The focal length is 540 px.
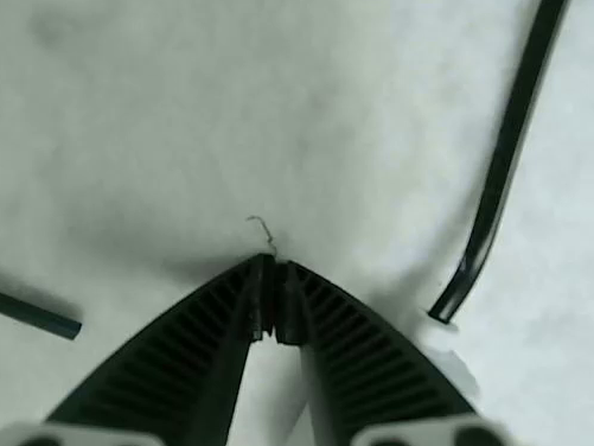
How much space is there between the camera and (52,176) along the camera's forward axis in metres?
0.131

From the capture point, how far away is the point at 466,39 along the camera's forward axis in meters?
0.131

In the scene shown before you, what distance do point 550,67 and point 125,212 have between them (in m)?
0.113

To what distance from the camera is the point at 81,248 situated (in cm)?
13.7

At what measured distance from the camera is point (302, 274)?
0.130 meters

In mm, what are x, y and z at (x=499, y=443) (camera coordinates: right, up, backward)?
(27, -30, -75)

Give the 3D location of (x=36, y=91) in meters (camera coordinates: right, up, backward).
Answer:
(-0.061, 0.031, -0.124)

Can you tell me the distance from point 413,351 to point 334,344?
0.046 feet

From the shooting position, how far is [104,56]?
0.123m

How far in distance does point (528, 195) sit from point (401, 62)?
50mm

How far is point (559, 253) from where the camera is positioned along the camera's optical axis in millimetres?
152

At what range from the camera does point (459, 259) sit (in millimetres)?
149

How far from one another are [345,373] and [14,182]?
0.092 meters

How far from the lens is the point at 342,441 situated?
8.1cm

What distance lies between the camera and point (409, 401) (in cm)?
8.8

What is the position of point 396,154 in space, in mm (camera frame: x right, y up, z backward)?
(26, 18, -139)

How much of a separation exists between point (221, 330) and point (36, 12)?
0.267ft
